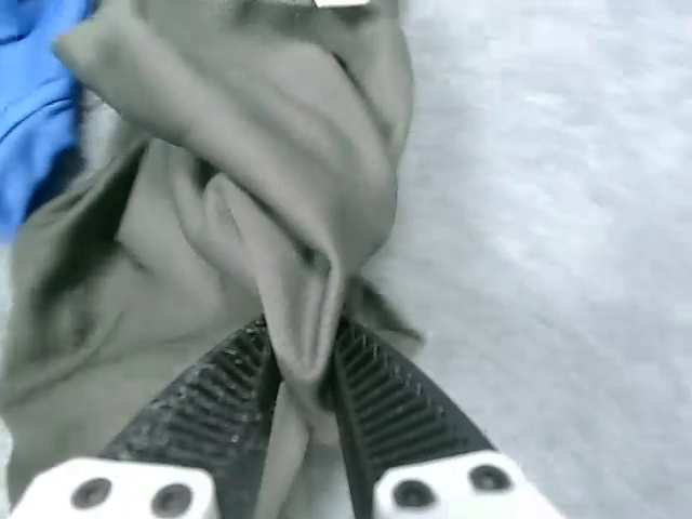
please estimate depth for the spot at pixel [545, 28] 20.9 cm
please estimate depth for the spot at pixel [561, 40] 20.9 cm
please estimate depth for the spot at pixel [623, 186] 21.2 cm
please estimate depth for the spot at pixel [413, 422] 9.2 cm
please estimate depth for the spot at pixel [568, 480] 21.7 cm
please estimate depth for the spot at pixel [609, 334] 21.5 cm
